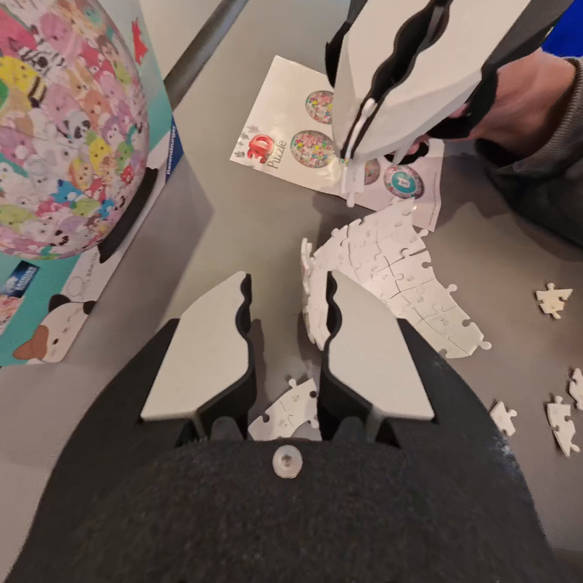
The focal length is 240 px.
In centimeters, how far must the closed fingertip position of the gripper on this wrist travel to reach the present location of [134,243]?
13.6

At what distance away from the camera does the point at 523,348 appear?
9.08 inches

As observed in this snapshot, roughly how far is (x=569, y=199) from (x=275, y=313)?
0.976 ft

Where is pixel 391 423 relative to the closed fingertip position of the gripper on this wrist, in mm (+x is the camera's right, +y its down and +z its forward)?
(26, 42, -83)

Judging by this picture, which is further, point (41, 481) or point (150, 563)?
point (41, 481)

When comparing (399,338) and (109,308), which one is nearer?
(399,338)

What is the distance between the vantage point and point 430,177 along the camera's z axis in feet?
0.866

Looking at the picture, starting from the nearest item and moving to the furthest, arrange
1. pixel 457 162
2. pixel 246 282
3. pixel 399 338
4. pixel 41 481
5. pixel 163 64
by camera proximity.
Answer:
pixel 399 338 < pixel 246 282 < pixel 41 481 < pixel 163 64 < pixel 457 162

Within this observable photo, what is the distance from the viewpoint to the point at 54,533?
0.043m

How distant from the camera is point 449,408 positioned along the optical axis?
6.2cm

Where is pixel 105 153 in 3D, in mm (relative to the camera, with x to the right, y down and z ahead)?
(-106, -79, 139)

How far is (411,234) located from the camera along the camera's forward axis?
0.620 feet

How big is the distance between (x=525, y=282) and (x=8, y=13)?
15.08 inches

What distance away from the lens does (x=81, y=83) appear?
11.3 centimetres

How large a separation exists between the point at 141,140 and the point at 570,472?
1.394 feet

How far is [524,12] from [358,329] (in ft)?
0.459

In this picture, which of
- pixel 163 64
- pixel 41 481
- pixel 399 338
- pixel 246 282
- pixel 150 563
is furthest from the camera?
pixel 163 64

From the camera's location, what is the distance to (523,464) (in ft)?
0.667

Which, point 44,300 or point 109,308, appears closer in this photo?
point 44,300

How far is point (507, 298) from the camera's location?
0.242 metres

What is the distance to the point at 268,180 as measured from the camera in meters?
0.228

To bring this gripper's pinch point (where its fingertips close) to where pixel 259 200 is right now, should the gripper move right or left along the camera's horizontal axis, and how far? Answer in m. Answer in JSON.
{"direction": "left", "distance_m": 0.028}

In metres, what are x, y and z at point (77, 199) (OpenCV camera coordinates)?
(-0.116, -0.050, 0.133)

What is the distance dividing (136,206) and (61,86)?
83 millimetres

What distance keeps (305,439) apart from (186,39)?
1.289 feet

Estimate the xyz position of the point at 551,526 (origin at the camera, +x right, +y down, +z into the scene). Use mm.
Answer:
(206, 187, 194)

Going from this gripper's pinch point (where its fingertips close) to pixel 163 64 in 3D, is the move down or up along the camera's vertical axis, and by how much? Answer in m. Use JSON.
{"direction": "up", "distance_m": 0.213}
